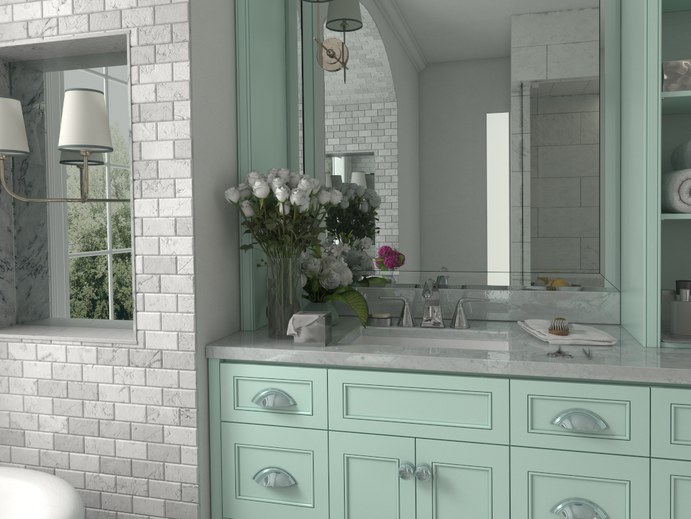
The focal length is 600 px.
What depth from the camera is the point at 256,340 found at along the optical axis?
2.23 metres

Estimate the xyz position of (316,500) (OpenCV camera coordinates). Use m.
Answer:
(-0.10, 0.92, 2.06)

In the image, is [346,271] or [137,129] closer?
[137,129]

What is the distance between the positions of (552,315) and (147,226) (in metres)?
1.66

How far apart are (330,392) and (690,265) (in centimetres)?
153

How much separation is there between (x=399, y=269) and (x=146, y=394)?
1.18 metres

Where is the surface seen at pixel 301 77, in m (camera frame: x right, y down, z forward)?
(-0.20, -0.73, 2.77)

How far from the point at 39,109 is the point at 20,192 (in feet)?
1.16

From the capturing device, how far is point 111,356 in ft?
7.12

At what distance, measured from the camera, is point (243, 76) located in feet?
7.84

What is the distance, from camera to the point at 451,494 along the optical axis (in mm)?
1946

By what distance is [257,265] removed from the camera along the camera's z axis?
8.05 ft

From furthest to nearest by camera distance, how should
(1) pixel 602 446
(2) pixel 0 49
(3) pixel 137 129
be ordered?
(2) pixel 0 49
(3) pixel 137 129
(1) pixel 602 446

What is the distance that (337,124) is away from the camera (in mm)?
2745

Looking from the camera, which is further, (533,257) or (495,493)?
(533,257)

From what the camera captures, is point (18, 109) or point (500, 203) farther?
point (500, 203)

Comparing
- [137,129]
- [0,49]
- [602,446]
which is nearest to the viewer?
[602,446]

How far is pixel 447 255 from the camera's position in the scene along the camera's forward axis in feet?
8.64

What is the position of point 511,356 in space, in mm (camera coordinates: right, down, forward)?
(537, 394, 1929)

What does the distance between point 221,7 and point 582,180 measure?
5.26 ft

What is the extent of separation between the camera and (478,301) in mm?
2419

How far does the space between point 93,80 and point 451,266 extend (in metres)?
1.66

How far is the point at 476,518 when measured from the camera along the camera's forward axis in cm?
193
